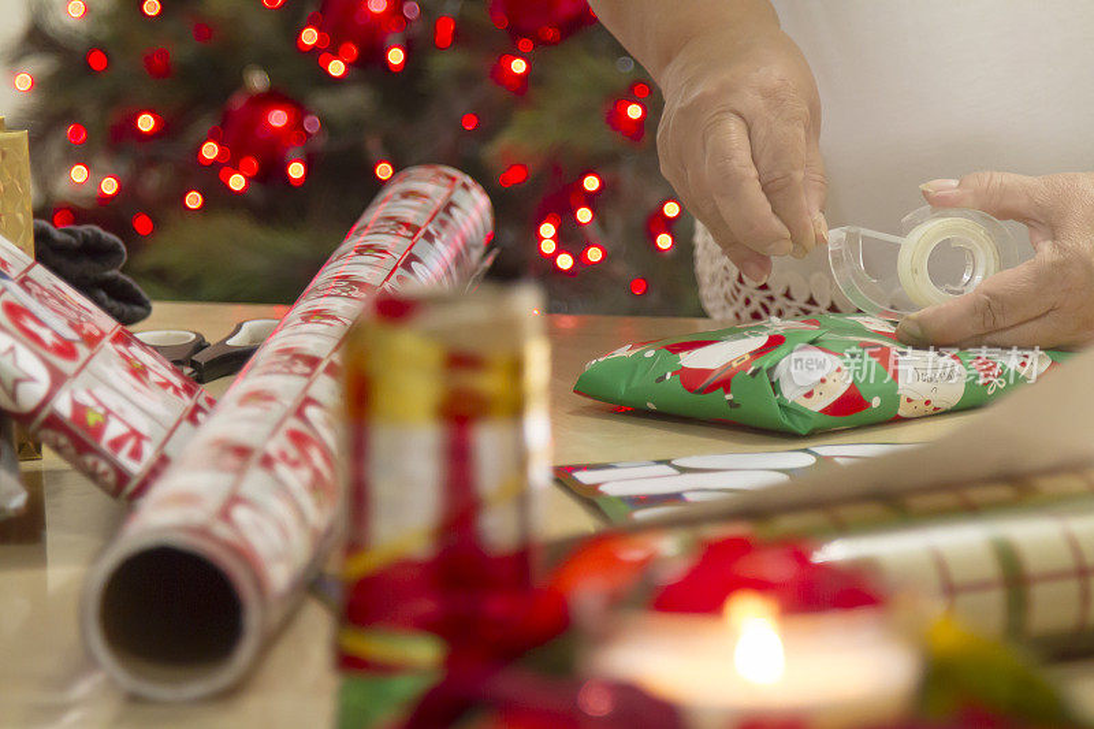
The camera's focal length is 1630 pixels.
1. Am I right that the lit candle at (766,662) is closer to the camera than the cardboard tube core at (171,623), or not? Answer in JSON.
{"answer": true}
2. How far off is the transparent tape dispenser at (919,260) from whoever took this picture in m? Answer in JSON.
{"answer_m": 0.845}
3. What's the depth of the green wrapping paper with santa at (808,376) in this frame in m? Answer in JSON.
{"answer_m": 0.743}
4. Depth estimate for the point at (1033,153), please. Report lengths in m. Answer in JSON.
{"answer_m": 0.979}
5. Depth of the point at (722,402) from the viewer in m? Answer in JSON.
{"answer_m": 0.759}
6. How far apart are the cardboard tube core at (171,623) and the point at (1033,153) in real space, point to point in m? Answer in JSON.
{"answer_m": 0.668}
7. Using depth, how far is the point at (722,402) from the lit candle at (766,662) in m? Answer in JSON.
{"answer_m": 0.379}
